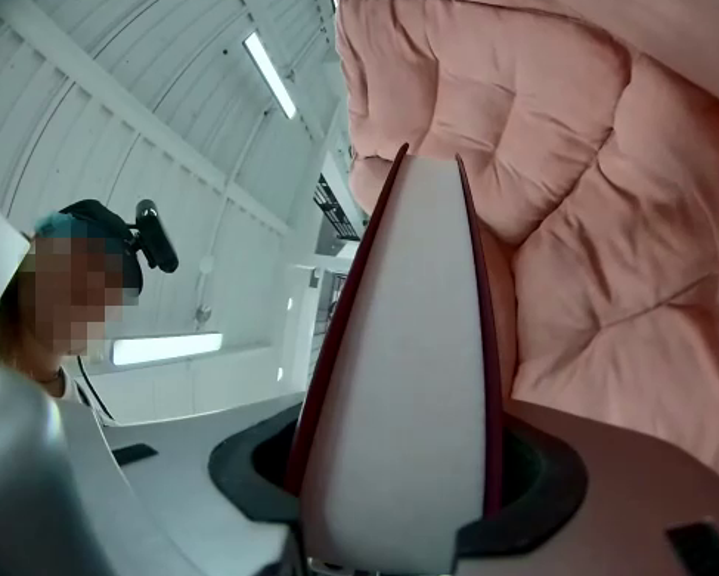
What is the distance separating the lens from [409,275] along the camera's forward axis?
9.4 centimetres

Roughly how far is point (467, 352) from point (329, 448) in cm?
5.8

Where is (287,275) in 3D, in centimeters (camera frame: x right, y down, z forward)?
(-121.6, -20.7, 373.5)

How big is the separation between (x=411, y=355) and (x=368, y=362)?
1.6 centimetres

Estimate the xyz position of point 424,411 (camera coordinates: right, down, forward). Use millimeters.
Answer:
(21, 41, 67)

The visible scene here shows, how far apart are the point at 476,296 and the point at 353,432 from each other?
7.1 cm

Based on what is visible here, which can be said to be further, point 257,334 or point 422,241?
point 257,334

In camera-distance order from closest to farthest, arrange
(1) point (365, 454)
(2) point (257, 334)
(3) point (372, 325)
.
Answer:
(1) point (365, 454), (3) point (372, 325), (2) point (257, 334)

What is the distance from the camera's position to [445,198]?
11.3 centimetres

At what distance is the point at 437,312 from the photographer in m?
0.086

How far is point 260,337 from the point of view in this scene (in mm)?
3712

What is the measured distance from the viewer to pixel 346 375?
76 mm

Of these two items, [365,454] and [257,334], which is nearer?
[365,454]

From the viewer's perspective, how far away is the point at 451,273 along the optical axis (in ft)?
0.304

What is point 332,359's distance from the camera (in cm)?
7.8

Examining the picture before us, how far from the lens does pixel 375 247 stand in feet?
0.333

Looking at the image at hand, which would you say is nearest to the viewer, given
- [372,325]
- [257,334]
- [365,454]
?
[365,454]

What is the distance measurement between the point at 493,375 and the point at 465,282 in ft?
0.133

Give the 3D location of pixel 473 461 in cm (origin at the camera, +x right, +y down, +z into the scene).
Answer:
(3.4, 5.6, 5.5)

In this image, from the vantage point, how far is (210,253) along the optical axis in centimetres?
272.1

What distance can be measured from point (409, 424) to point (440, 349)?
2.9 cm

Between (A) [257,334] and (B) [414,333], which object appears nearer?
(B) [414,333]

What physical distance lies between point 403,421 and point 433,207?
0.330 ft
